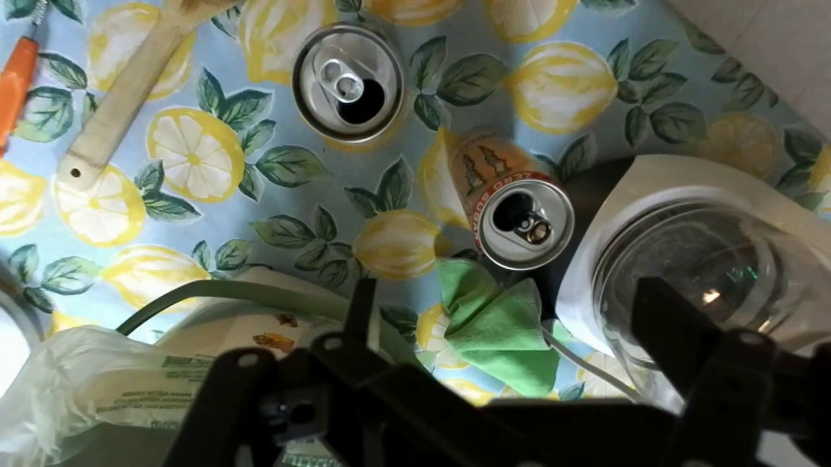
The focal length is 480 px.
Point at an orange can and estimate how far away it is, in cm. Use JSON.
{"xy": [515, 200], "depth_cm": 26.4}
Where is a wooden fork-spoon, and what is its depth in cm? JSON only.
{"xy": [85, 161], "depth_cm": 38.3}
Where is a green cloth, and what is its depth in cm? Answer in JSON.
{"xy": [491, 335], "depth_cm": 42.2}
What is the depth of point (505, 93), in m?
0.38
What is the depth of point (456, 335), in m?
0.44
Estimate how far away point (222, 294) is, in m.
0.34
